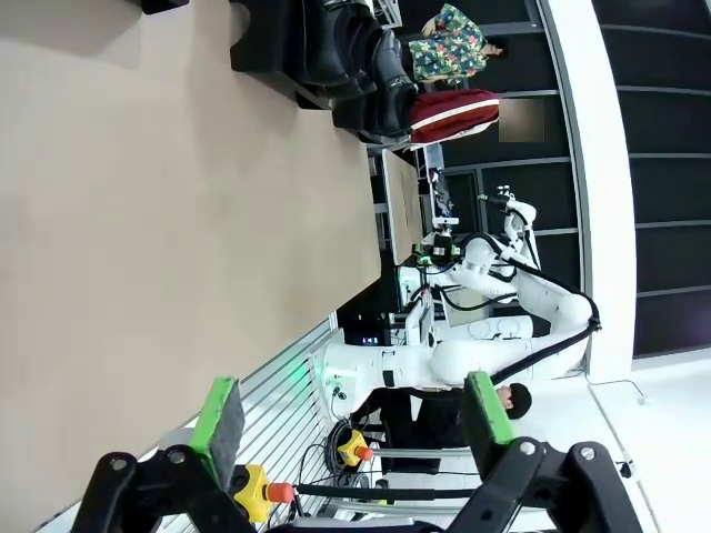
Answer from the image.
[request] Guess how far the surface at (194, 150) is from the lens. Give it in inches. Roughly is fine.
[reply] roughly 16 inches
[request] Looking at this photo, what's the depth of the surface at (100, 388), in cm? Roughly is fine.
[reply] roughly 26 centimeters
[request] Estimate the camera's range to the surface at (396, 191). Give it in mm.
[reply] roughly 2191 millimeters
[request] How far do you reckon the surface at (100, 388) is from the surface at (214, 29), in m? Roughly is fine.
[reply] roughly 0.44 meters
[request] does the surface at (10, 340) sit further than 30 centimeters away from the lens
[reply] nope
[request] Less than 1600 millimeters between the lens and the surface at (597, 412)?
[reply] nope
